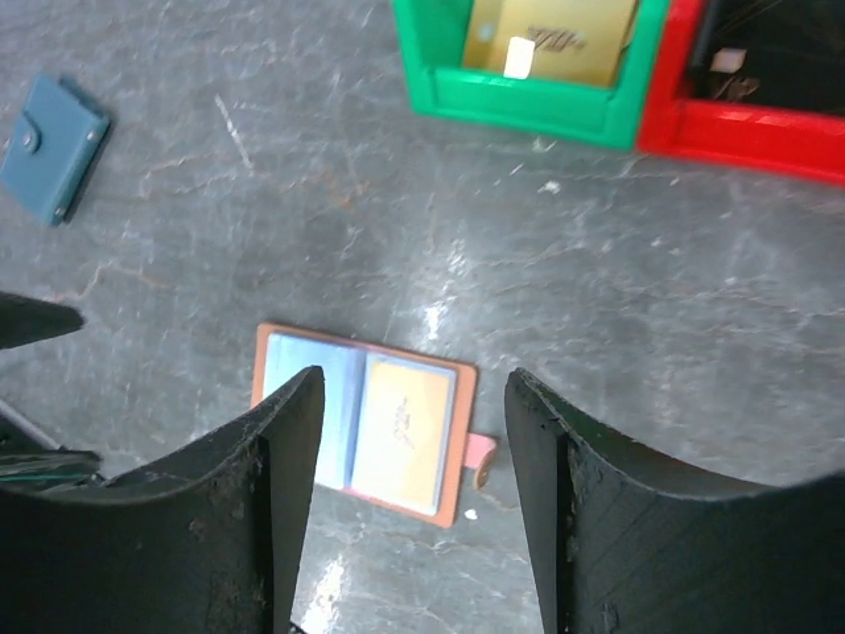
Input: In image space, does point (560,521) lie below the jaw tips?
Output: Yes
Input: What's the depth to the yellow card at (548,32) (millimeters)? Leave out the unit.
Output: 278
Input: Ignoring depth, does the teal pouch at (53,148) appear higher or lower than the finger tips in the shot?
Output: Higher
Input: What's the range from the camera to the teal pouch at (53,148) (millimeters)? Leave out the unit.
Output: 421
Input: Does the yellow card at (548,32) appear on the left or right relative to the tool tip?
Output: right
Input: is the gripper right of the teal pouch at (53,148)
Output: Yes
